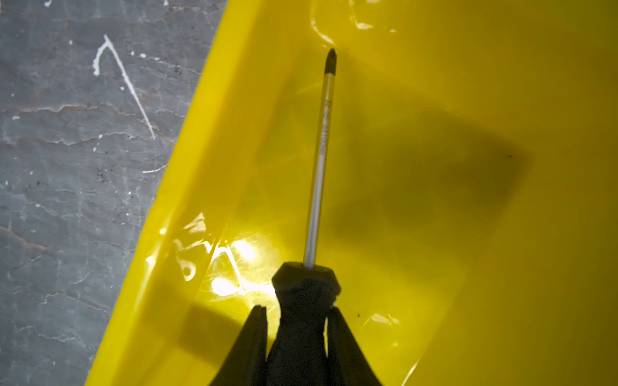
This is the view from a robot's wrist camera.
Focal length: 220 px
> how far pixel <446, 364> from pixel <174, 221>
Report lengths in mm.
168 mm
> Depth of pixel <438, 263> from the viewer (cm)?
14.4 cm
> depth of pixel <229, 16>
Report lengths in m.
0.067 m
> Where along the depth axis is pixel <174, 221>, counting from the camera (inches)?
3.0 in
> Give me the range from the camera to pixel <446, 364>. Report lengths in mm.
130 mm
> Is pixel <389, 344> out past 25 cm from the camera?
no
